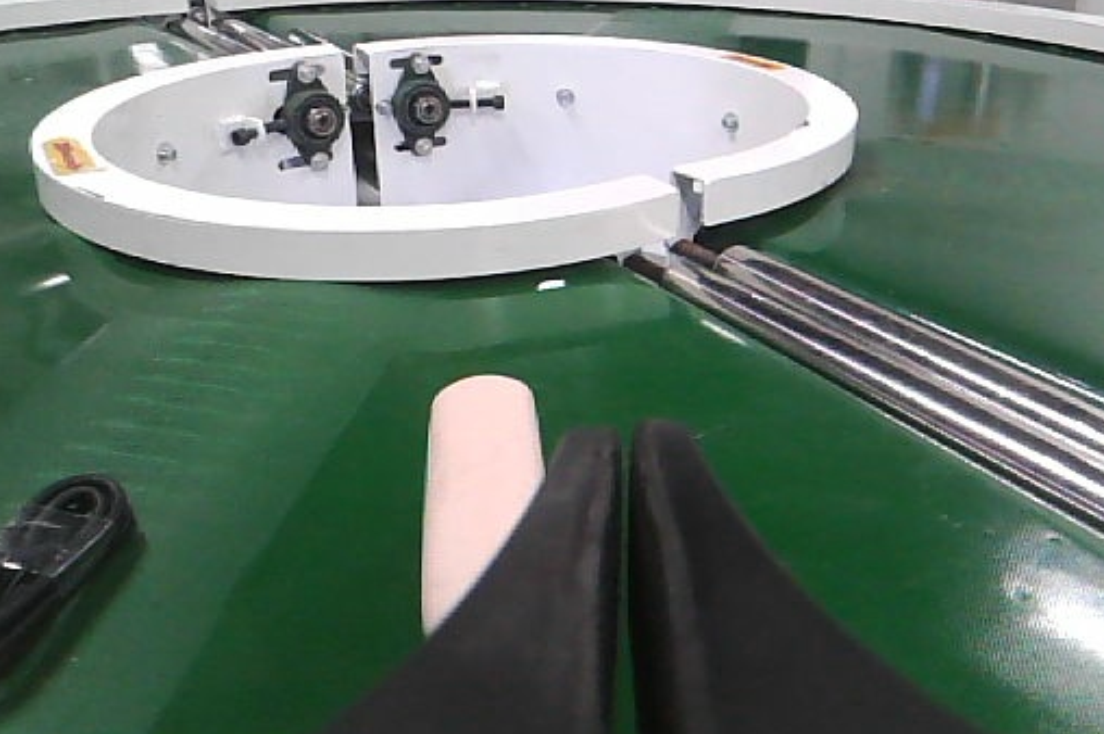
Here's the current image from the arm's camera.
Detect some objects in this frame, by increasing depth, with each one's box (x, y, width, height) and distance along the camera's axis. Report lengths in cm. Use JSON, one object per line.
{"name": "pink rounded block", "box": [422, 376, 121, 258], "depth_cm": 35.3}
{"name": "black metal fitting", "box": [265, 65, 83, 104], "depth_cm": 104.7}

